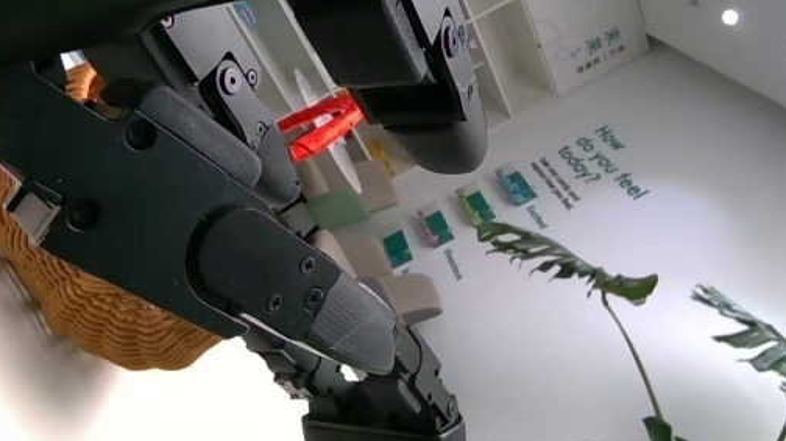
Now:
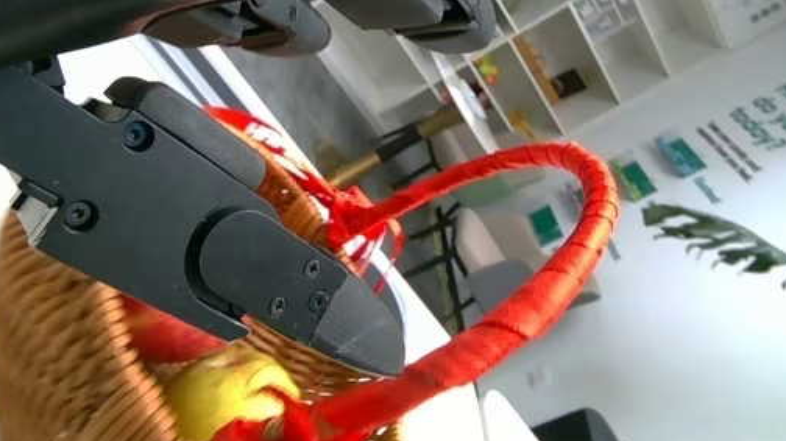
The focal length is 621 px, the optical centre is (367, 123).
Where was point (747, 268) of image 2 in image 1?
[556, 275]
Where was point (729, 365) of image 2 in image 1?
[547, 369]
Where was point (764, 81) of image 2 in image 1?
[586, 124]
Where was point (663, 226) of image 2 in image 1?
[493, 241]
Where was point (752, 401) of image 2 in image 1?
[564, 399]
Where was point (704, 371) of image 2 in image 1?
[527, 376]
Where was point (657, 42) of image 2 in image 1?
[500, 85]
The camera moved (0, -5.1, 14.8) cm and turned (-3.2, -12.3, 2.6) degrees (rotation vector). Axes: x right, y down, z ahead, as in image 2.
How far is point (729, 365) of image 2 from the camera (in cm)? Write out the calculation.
In image 1: (547, 369)
Lens distortion: small
Without the rotation = (547, 369) rotated by (3.2, 12.3, -2.6) degrees = (709, 338)
Parallax in y = 338 - 365 = -27 px
Pixels from centre = 338 - 123 = 215 px
Depth = (focal length * move down - pixels from centre * move ahead) / parallax = (621 * (-5.1) - 215 * 14.8) / (-27) = (-3167.1 - 3182) / (-27) = -6349.1 / (-27) = 235.2 cm
